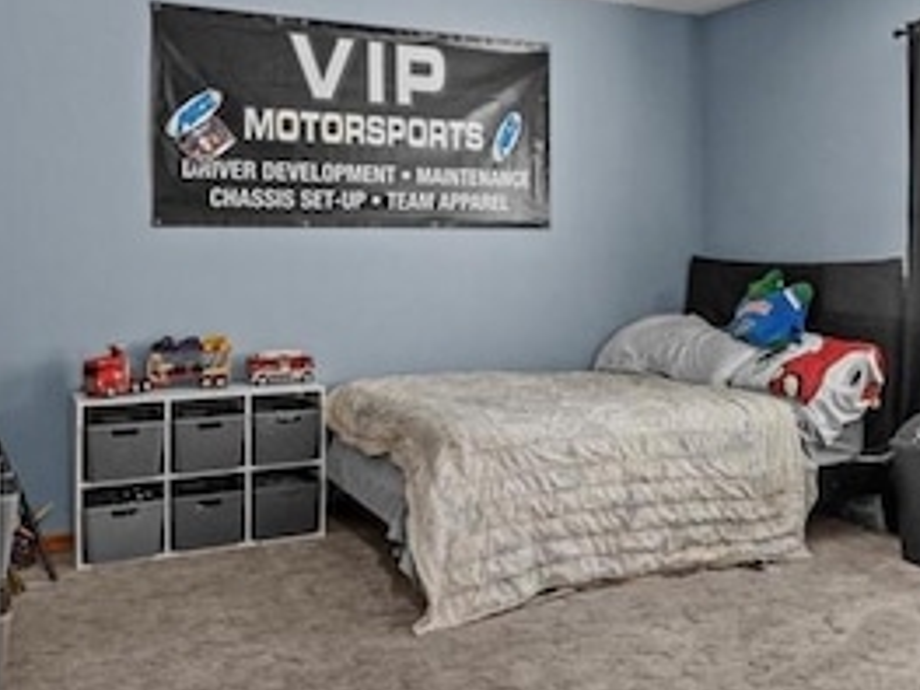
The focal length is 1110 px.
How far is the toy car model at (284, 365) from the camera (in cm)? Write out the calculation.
Edges: (243, 369), (315, 366)
True size ~ 32.2 cm
Size in pixels = sqrt((315 - 243)**2 + (369 - 366)**2) = 72 px
Depth = focal length * true size / size in pixels = 1110 * 32.2 / 72 = 496.4 cm
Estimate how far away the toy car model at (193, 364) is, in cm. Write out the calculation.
Edges: (143, 364), (232, 359)
True size ~ 38.5 cm
Size in pixels = sqrt((232 - 143)**2 + (364 - 359)**2) = 89 px
Depth = focal length * true size / size in pixels = 1110 * 38.5 / 89 = 480.2 cm
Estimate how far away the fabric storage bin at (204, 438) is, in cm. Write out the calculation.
Edges: (170, 438), (245, 438)
True size ~ 31.5 cm
Size in pixels = 245 - 170 = 75 px
Depth = focal length * true size / size in pixels = 1110 * 31.5 / 75 = 466.2 cm
